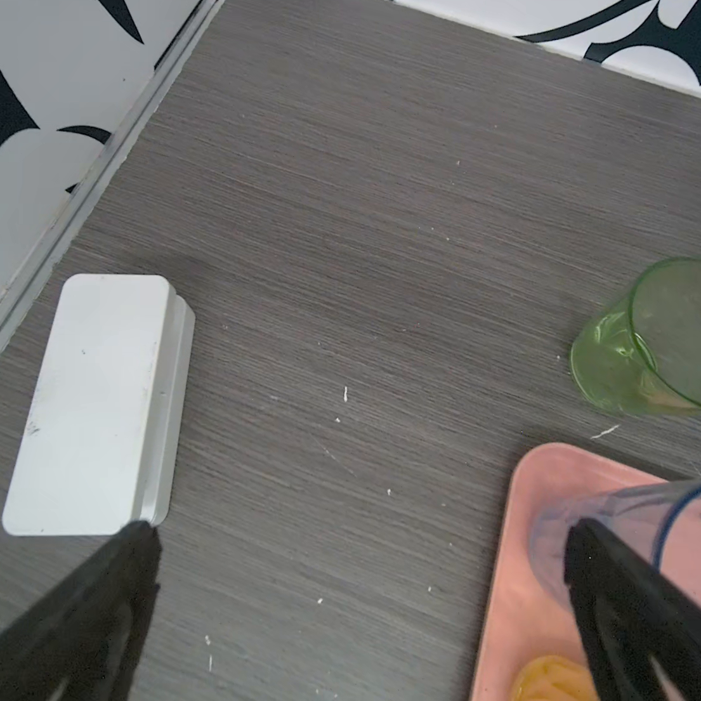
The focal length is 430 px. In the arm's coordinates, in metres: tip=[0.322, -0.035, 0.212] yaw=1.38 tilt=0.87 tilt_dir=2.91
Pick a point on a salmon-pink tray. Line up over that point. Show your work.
Salmon-pink tray: at (531, 628)
Spot straight below the gripper: (340, 517)
Gap right in the image ≈ 0.116 m
Gap up in the image ≈ -0.059 m
Image right, in the arm's axes = (cos(yaw), sin(yaw)) = (cos(1.38), sin(1.38)) = (0.190, 0.982)
Image up, in the arm's axes = (-sin(yaw), cos(yaw)) = (-0.982, 0.190)
Move = gap right * image right + gap up * image up = 0.116 * (0.190, 0.982) + (-0.059) * (-0.982, 0.190) = (0.080, 0.103) m
Target = tip + move = (0.322, -0.035) + (0.080, 0.103) = (0.402, 0.068) m
Distance to move = sqrt(0.080^2 + 0.103^2) = 0.130 m
Lined up before moving (within 0.02 m)? 0.130 >= 0.02, so no
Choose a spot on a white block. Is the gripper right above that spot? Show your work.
White block: at (99, 440)
Spot straight below the gripper: (340, 517)
Gap right in the image ≈ -0.137 m
Gap up in the image ≈ 0.040 m
Image right, in the arm's axes = (cos(yaw), sin(yaw)) = (cos(1.38), sin(1.38)) = (0.190, 0.982)
Image up, in the arm's axes = (-sin(yaw), cos(yaw)) = (-0.982, 0.190)
Move = gap right * image right + gap up * image up = -0.137 * (0.190, 0.982) + 0.040 * (-0.982, 0.190) = (-0.065, -0.127) m
Target = tip + move = (0.322, -0.035) + (-0.065, -0.127) = (0.257, -0.162) m
Distance to move = sqrt((-0.065)^2 + (-0.127)^2) = 0.143 m
Lined up (within 0.02 m)? 0.143 >= 0.02, so no
